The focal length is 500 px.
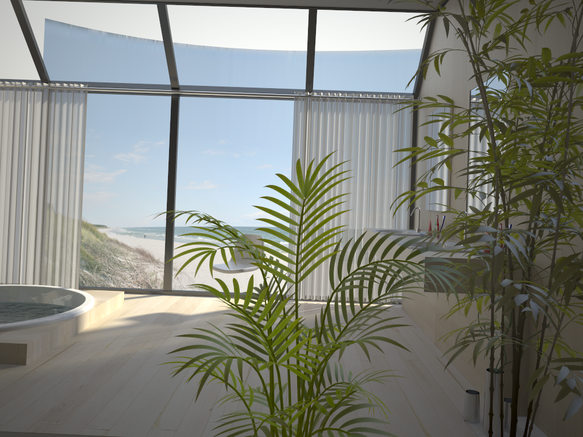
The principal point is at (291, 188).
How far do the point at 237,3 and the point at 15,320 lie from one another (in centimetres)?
319

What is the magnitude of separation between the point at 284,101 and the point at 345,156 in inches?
421

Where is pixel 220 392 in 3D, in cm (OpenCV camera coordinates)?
(-38, 108, 266)

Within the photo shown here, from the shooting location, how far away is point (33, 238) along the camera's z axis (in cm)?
509

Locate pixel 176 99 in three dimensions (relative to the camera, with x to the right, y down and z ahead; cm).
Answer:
(-118, -92, 518)

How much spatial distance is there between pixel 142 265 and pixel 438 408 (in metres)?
13.3

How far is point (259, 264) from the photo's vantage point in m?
1.32

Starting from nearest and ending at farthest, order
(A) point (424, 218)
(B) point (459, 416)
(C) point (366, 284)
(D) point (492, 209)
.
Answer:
(B) point (459, 416) → (D) point (492, 209) → (A) point (424, 218) → (C) point (366, 284)

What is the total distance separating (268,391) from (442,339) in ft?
4.71

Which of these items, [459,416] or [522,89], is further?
[459,416]

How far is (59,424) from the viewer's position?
224 cm

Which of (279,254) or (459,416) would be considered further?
(459,416)

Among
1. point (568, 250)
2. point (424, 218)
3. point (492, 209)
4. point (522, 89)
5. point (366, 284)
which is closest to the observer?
point (522, 89)

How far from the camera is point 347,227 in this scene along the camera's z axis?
16.4 ft

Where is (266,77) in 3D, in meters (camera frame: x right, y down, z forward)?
(-0.76, -3.42, 15.50)

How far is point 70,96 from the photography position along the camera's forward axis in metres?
5.08

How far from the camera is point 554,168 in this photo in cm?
112

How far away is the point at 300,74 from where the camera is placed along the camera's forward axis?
1546 centimetres

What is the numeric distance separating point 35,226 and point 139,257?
32.7ft

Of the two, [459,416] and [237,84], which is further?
[237,84]

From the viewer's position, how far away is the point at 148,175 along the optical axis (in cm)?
1486

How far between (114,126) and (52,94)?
976 centimetres

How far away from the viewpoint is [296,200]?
125cm
